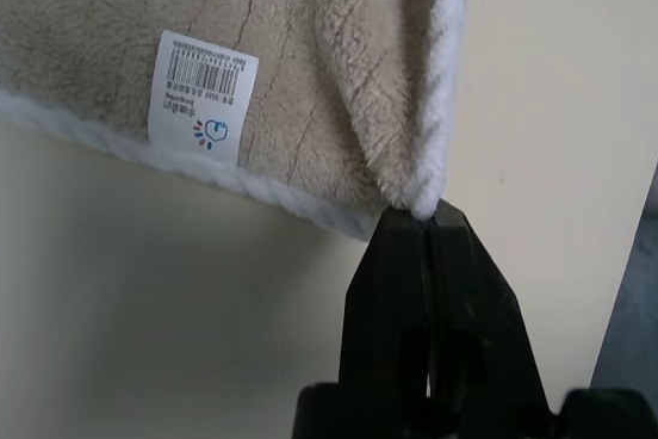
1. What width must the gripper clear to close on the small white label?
Probably around 2.4 centimeters.
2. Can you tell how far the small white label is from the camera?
It's roughly 11.9 centimeters from the lens.
